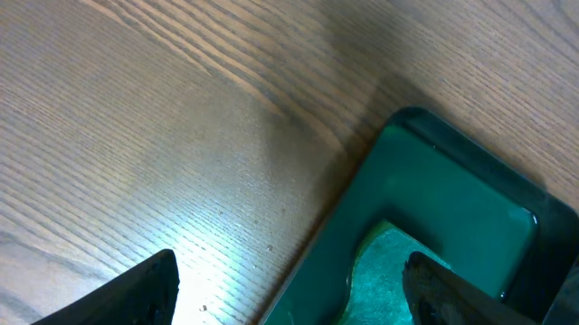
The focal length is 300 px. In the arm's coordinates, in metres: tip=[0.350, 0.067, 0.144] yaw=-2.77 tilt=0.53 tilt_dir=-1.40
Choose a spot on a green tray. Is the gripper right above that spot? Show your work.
Green tray: pixel (452, 190)
Going straight down, the gripper lands at: (269, 214)
Gap right in the image ≈ 0.163 m
Gap up in the image ≈ 0.021 m
Image right, in the arm's axes = (cos(yaw), sin(yaw)) = (cos(-2.77), sin(-2.77)) = (-0.932, -0.363)
Image up, in the arm's axes = (-sin(yaw), cos(yaw)) = (0.363, -0.932)
Move = gap right × image right + gap up × image up = 0.163 × (-0.932, -0.363) + 0.021 × (0.363, -0.932) = (-0.144, -0.079) m
Target = tip + move = (0.350, 0.067) + (-0.144, -0.079) = (0.206, -0.012) m
Distance to move = √((-0.144)² + (-0.079)²) = 0.164 m
Lined up (within 0.02 m)? 0.164 ≥ 0.02, so no
